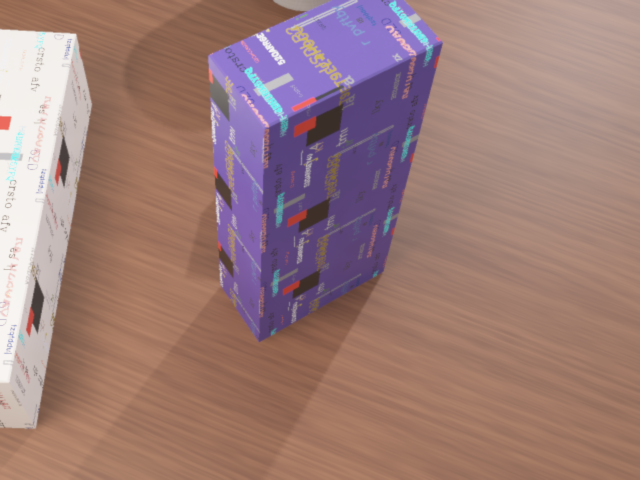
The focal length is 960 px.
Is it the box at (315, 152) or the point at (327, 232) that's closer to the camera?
the box at (315, 152)

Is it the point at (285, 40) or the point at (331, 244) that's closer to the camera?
the point at (285, 40)

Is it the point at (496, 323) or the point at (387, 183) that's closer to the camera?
the point at (387, 183)

